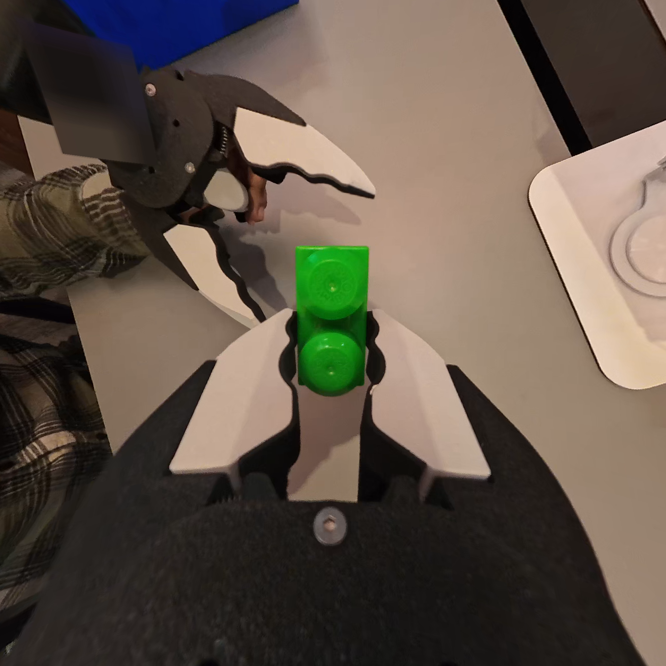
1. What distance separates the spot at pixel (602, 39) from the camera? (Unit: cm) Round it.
28 centimetres.
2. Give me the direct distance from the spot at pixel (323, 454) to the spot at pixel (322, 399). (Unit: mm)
59 millimetres.
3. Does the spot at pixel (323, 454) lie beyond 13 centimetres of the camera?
Yes.
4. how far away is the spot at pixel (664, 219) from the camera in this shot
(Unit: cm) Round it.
25 centimetres.
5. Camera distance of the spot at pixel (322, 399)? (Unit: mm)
300 millimetres.
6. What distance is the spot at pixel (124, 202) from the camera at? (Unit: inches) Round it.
7 inches.
